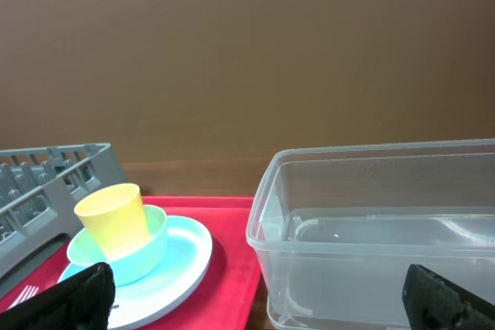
Q: Assuming x increases rightward, does the yellow cup at column 109, row 211 have a larger x-coordinate than the image's centre pixel?
A: no
Q: If this photo were rotated 90 degrees clockwise, would the yellow cup at column 109, row 211 end up nearer the top or bottom?
A: top
